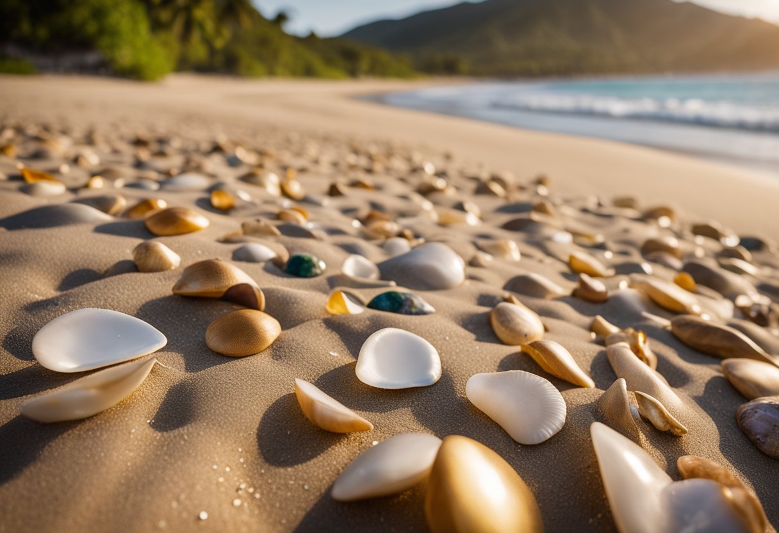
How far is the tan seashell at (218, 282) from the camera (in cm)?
26.0
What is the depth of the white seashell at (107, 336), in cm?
20.6
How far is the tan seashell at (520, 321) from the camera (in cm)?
27.5
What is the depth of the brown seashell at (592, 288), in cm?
34.9
